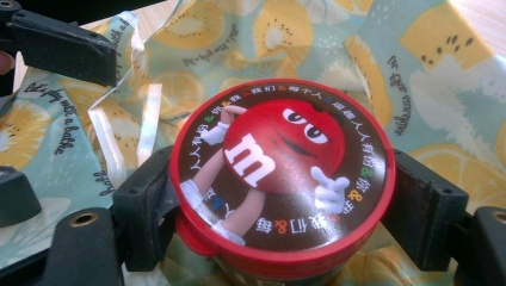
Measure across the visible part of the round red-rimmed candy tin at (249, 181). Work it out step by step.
True size ≈ 5.3 cm
Edges: (172, 181), (393, 181)
Size in the image = 393 − 172 = 221 px
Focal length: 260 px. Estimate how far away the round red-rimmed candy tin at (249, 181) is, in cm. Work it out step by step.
Depth = focal length × true size ÷ size in the image = 260 × 5.3 ÷ 221 = 6.2 cm
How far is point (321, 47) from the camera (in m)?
0.139
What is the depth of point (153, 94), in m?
0.147
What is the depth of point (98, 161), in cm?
9.1
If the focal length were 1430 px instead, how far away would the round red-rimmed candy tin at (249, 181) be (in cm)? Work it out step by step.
Depth = focal length × true size ÷ size in the image = 1430 × 5.3 ÷ 221 = 34.3 cm
